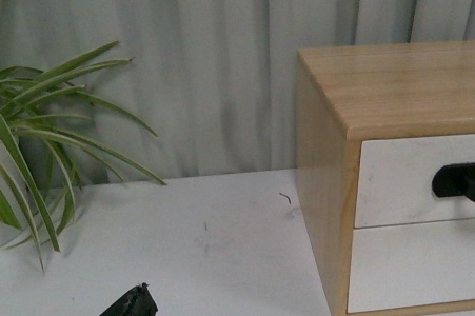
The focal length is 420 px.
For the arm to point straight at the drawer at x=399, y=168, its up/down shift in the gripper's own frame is 8 centimetres down.
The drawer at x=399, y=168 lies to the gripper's right.
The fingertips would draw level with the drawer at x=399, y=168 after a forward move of 21 centimetres.
